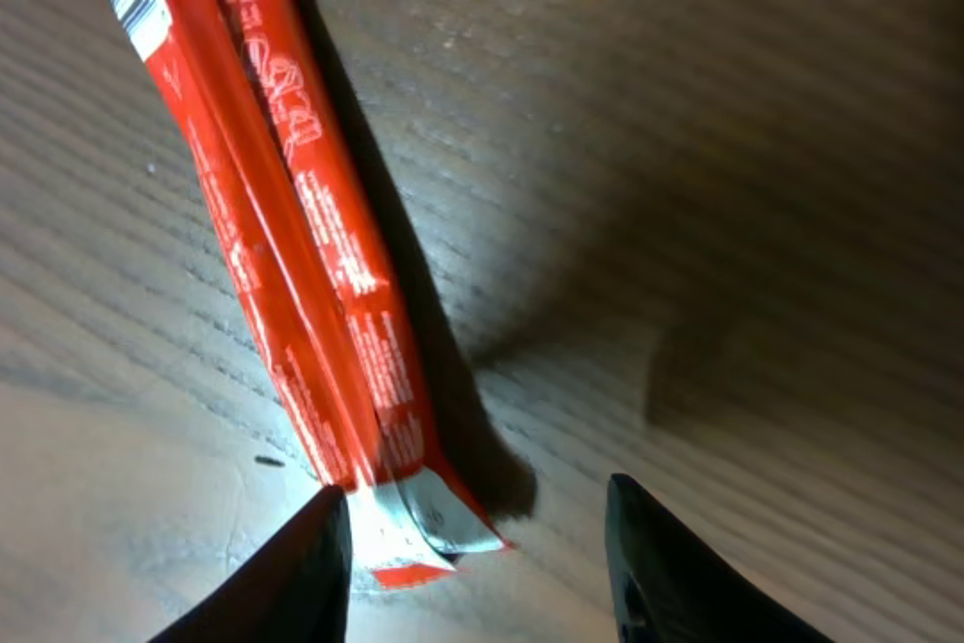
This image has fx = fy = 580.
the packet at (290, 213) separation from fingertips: 0.062 meters
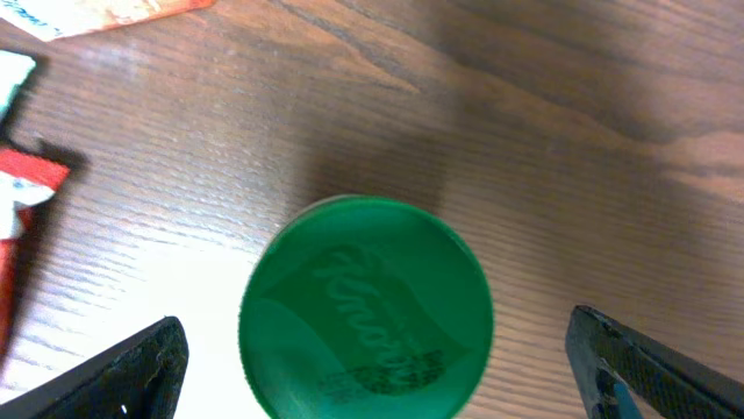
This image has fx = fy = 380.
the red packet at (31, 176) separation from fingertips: 0.148 meters
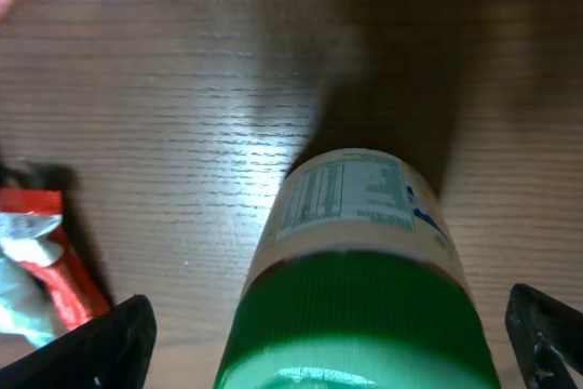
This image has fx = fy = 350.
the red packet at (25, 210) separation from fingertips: 0.134 meters
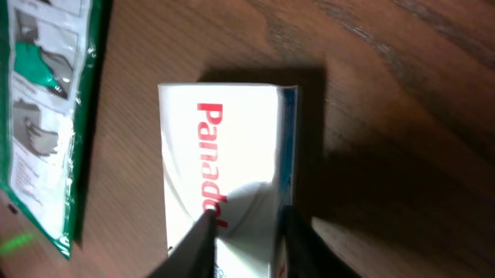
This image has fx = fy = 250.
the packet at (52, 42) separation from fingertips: 0.145 meters
